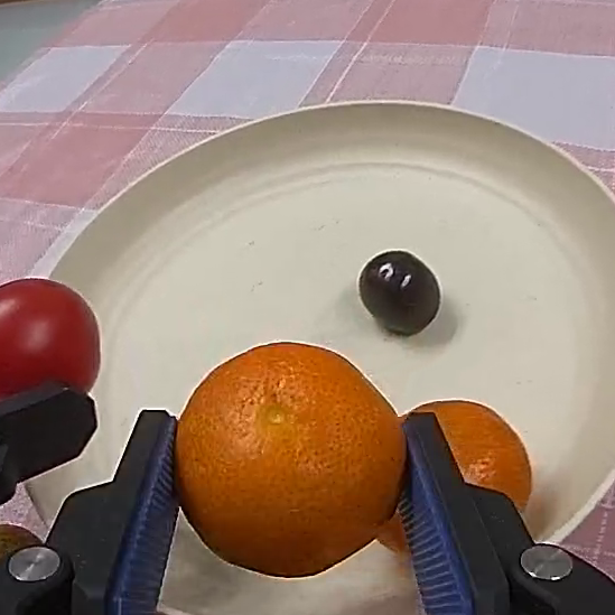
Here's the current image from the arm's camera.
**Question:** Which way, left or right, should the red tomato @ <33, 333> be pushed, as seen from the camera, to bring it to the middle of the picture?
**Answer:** right

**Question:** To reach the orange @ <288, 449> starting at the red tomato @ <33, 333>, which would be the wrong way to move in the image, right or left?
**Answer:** left

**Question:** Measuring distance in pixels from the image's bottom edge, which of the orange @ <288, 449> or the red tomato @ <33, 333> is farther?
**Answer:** the red tomato

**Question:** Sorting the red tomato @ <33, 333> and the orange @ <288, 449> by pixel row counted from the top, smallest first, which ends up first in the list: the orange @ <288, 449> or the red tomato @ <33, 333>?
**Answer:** the red tomato

